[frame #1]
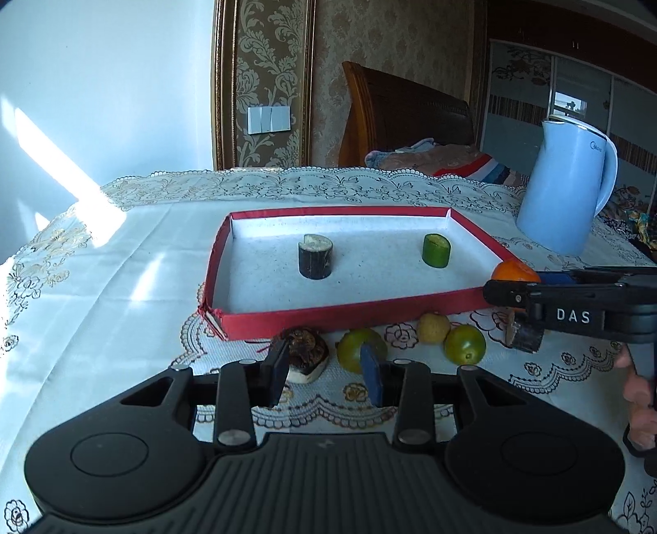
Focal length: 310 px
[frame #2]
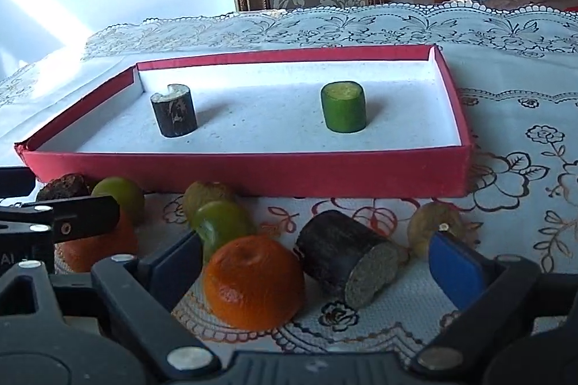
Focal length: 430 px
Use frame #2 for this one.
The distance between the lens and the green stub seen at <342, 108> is 30 cm.
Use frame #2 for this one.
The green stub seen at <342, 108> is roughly 3 cm across.
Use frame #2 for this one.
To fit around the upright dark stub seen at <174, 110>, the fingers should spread 3 cm.
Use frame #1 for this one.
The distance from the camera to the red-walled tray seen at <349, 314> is 23 cm.
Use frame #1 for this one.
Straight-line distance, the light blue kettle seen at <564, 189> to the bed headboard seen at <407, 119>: 124 cm.
